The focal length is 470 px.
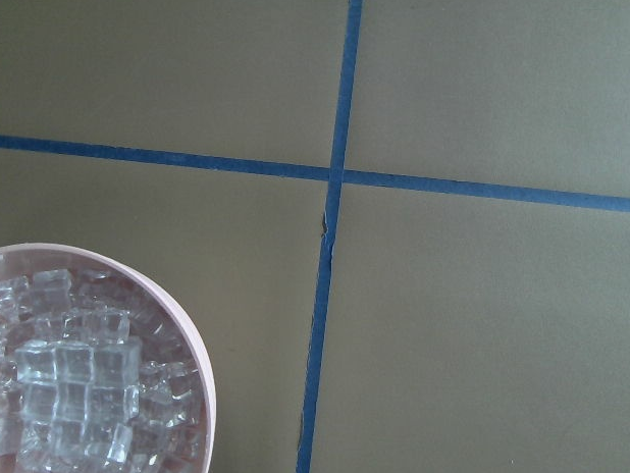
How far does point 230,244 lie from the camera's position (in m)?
0.360

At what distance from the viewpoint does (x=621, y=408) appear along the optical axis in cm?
34.6

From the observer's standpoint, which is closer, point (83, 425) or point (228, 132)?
point (83, 425)

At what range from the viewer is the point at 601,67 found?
1.153 ft

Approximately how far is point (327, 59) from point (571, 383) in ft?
0.995

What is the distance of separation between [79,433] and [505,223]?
0.327 m

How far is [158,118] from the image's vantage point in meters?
0.364

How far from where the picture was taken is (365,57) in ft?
1.177

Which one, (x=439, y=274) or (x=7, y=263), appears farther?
(x=439, y=274)

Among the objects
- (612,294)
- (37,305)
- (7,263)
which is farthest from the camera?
(612,294)

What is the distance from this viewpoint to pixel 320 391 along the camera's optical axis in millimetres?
355

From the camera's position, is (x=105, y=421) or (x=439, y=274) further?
(x=439, y=274)

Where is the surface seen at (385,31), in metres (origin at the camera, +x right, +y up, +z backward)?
(0.054, 0.156, -0.358)

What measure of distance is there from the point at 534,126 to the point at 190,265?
28.0cm

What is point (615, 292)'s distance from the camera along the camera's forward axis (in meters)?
0.348

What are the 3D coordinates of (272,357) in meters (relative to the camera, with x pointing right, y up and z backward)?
(-0.032, -0.092, -0.357)

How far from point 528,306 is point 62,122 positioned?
383 mm

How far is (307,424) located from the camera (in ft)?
1.165

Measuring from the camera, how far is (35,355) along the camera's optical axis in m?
0.302

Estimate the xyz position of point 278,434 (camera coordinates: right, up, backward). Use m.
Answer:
(-0.027, -0.150, -0.356)

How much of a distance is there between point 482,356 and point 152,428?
237 millimetres

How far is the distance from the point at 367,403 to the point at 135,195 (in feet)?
0.781

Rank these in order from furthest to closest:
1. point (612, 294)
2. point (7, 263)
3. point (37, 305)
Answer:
point (612, 294) > point (37, 305) > point (7, 263)
